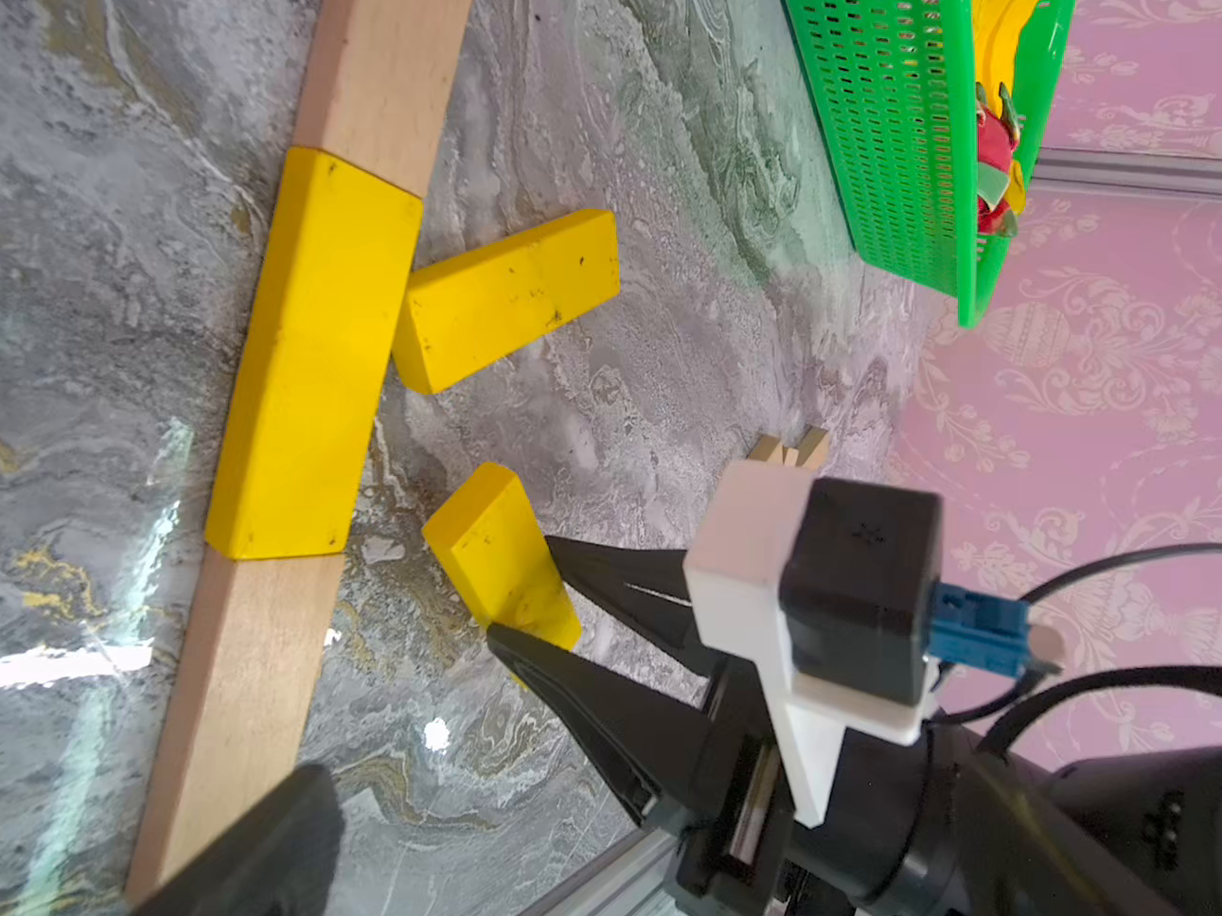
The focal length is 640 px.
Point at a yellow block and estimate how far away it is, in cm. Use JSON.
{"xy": [348, 222], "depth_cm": 15.2}
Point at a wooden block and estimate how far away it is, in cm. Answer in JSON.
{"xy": [260, 613], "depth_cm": 15.8}
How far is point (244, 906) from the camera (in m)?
0.07
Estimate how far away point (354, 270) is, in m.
0.16
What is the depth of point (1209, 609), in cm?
71.6
